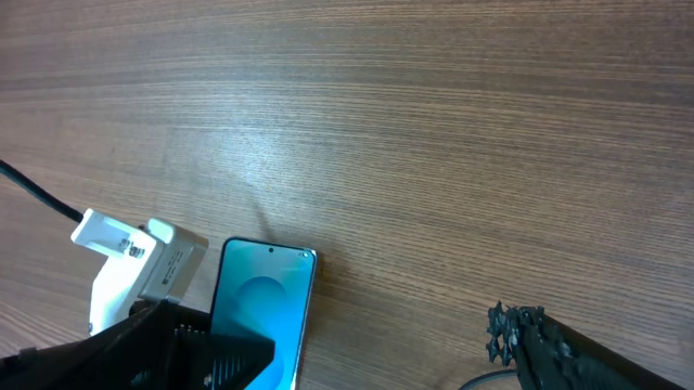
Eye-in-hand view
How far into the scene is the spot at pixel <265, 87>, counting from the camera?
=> approx. 12.1 inches
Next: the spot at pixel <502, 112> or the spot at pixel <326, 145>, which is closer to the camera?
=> the spot at pixel <502, 112>
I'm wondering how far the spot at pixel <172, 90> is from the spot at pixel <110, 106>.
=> approx. 3.3 inches
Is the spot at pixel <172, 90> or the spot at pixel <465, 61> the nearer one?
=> the spot at pixel <465, 61>
